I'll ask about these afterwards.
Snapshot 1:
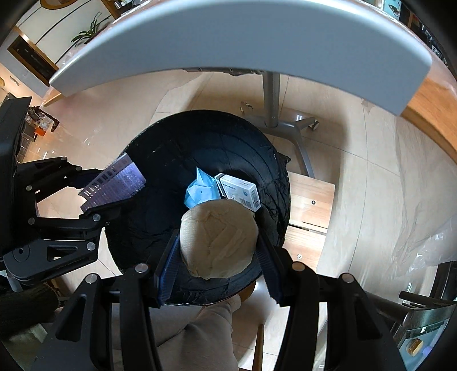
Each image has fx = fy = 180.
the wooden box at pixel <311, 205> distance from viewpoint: 14.3 inches
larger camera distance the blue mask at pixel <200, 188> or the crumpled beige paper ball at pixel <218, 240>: the blue mask
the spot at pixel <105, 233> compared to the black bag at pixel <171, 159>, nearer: the spot at pixel <105, 233>
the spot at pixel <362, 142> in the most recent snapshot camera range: 29.8 inches
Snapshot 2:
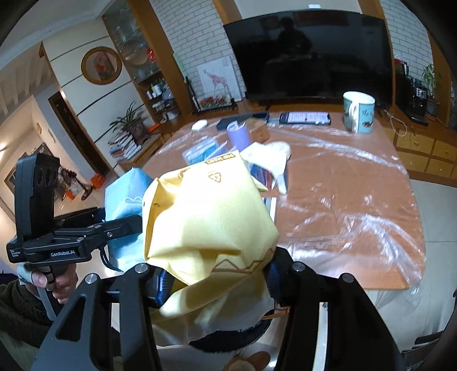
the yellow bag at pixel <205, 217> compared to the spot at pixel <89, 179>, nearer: the yellow bag at pixel <205, 217>
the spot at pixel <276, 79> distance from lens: 42.3 inches
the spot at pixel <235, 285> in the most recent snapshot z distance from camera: 3.0 inches
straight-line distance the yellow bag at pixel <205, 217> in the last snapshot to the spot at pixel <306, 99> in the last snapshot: 62.2 inches
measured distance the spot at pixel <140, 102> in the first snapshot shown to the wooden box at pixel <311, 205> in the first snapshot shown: 27.5 inches
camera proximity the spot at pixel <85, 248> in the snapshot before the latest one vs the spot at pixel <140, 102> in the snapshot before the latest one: the spot at pixel <85, 248> in the snapshot before the latest one
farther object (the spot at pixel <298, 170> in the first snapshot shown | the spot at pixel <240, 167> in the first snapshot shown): the spot at pixel <298, 170> in the first snapshot shown
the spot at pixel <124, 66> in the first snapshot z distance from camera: 3.0 inches
